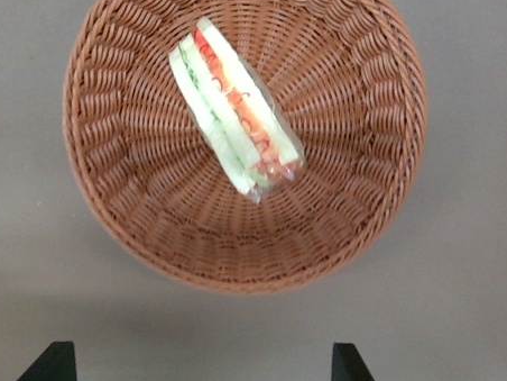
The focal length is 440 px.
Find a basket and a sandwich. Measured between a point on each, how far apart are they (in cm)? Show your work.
Basket: pixel (136, 216), depth ~ 40.1 cm
Sandwich: pixel (234, 111), depth ~ 29.9 cm
Difference in the image plane ~ 11.8 cm
Depth difference = 40.1 - 29.9 = 10.2 cm
Distance = sqrt(difference in the image plane**2 + depth difference**2) = sqrt(11.8**2 + 10.2**2) = 15.6 cm
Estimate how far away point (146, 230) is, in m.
0.402
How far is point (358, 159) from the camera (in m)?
0.395
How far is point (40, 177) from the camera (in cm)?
42.9
